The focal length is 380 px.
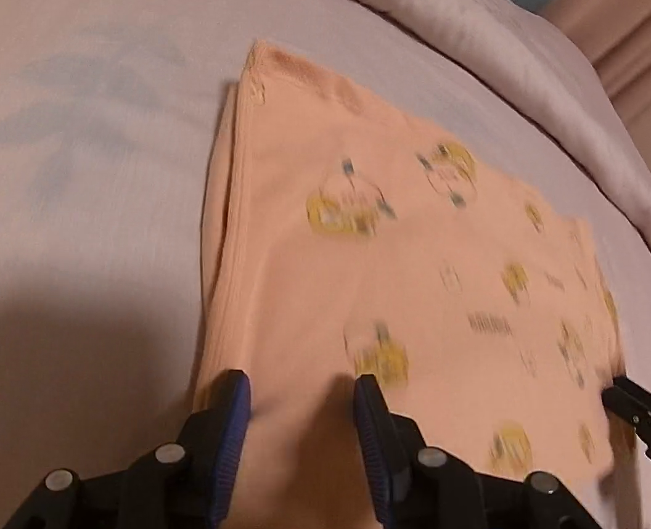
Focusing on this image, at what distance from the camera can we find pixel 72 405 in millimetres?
92

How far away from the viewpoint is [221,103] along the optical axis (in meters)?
0.18

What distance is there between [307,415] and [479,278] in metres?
0.12

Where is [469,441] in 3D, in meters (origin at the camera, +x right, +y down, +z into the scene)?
(0.062, 0.074, 0.141)

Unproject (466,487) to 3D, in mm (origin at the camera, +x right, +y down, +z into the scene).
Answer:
(30, 45, 65)

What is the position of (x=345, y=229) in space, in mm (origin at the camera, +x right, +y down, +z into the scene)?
(9, -15, 163)

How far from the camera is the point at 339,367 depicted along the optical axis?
0.433ft

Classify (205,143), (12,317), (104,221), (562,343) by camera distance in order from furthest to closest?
(562,343)
(205,143)
(104,221)
(12,317)

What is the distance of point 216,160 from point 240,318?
7.1cm

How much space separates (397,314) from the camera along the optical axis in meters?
0.15

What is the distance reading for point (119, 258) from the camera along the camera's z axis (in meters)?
0.12

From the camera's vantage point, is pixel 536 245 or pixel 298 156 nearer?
pixel 298 156

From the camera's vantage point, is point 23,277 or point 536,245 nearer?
point 23,277

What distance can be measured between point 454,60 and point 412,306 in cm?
37.3

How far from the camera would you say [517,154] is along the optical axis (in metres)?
0.32

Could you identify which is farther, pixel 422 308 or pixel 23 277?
pixel 422 308

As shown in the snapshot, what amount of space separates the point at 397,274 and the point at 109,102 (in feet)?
0.51

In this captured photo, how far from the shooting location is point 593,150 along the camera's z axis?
1.493ft

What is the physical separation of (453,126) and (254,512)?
0.29 metres

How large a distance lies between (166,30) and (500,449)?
28.9cm

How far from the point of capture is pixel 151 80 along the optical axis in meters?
0.16

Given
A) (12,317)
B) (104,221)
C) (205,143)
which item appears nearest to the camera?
(12,317)

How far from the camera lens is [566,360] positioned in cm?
20.2
